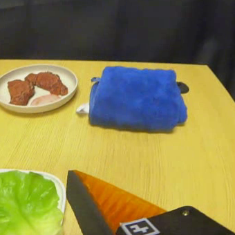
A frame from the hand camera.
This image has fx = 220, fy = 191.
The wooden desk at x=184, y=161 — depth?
14.6 inches

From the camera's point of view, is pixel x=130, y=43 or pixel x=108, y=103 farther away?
pixel x=130, y=43

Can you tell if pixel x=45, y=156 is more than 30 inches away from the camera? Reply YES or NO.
NO

